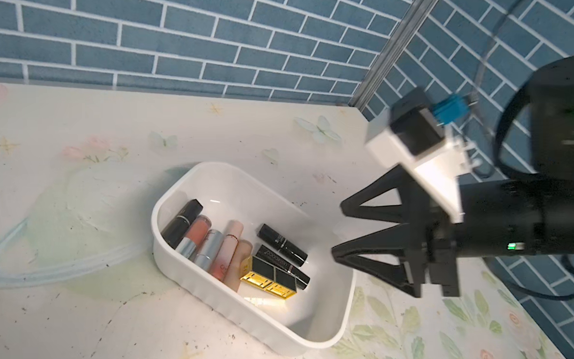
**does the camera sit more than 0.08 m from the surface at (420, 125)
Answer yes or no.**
yes

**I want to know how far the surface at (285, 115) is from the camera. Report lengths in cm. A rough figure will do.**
72 cm

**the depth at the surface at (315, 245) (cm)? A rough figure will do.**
45 cm

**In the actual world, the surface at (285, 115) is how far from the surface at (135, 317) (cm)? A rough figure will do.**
50 cm

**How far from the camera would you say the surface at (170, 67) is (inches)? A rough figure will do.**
23 in

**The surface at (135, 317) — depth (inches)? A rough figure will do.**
13 in

